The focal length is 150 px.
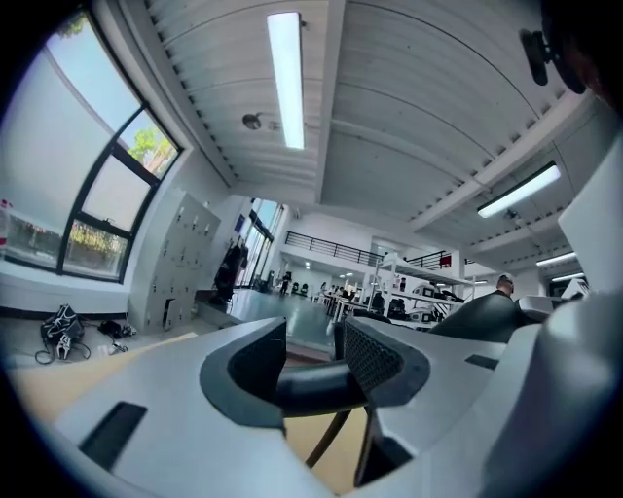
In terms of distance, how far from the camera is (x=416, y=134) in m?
1.072

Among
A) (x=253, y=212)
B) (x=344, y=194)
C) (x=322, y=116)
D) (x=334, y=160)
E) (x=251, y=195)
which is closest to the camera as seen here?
(x=322, y=116)

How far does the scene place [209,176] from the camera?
212.3 centimetres

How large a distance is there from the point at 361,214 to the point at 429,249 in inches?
200.36

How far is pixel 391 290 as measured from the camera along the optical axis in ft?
6.275

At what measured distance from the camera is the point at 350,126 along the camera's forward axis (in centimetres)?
126.0

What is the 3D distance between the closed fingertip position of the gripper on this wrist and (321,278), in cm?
506.2

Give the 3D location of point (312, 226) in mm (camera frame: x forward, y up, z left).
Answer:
(4907, 734, -59)

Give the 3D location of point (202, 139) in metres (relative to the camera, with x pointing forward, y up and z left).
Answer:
(1.580, 1.600, 1.592)

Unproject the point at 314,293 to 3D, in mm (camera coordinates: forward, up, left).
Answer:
(4984, -1581, -129)

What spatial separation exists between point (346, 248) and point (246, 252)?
3.037 meters

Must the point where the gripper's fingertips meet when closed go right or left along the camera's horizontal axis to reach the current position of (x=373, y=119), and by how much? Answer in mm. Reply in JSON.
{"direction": "right", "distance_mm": 597}

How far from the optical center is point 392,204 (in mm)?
2298

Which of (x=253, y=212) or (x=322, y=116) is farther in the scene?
(x=253, y=212)

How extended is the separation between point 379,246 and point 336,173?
11.464 ft

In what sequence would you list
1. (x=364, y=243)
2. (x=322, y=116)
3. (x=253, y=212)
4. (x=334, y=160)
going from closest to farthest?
(x=322, y=116) < (x=334, y=160) < (x=253, y=212) < (x=364, y=243)

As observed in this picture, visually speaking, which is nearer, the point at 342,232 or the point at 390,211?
the point at 390,211

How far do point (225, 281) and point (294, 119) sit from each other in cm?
280.2

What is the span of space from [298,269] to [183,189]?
4057 mm

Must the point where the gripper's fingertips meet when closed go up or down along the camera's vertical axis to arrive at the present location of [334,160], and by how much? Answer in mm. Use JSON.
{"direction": "up", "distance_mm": 1226}

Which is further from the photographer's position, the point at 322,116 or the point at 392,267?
the point at 392,267

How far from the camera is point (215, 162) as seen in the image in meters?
2.035

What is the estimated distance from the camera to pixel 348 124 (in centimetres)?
107.5

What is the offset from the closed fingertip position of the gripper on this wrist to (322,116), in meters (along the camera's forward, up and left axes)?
(0.966, 1.257, -0.097)

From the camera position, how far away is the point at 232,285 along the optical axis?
2.727m

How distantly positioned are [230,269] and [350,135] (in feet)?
9.460

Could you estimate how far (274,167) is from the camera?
2.208m
